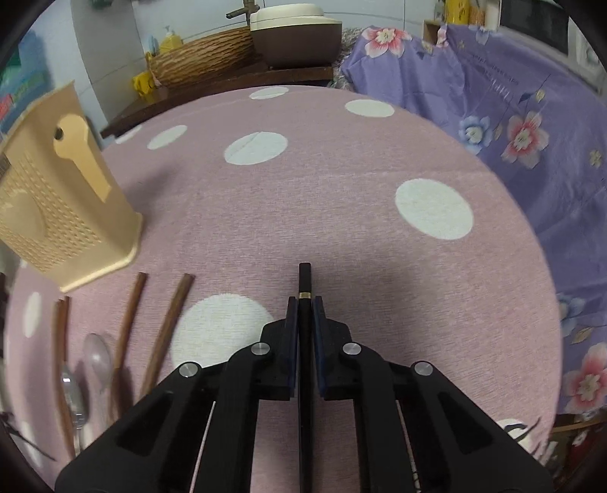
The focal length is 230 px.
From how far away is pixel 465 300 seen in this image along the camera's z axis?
0.121 metres

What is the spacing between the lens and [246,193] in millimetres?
191

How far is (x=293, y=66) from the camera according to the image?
462mm

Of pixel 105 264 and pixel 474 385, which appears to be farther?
pixel 105 264

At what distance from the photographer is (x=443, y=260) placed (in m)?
0.140

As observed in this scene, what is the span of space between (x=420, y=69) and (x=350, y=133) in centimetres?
43.8

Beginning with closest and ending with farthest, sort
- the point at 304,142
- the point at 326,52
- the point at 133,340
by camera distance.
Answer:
the point at 133,340 < the point at 304,142 < the point at 326,52

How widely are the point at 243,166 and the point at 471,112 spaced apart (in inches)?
29.34

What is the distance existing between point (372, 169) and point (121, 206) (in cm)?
22.7

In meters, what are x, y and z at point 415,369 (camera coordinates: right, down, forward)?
(0.037, 0.042, 0.064)

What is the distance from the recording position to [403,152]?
0.212 metres

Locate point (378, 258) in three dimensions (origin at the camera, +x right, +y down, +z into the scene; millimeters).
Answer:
(48, 9, 145)

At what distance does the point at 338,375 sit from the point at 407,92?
625mm

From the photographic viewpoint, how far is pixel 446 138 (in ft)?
0.758

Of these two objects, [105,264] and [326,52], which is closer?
[105,264]

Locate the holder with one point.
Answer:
(57, 197)

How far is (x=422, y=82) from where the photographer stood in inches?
16.81

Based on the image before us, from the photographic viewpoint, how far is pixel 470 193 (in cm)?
17.5
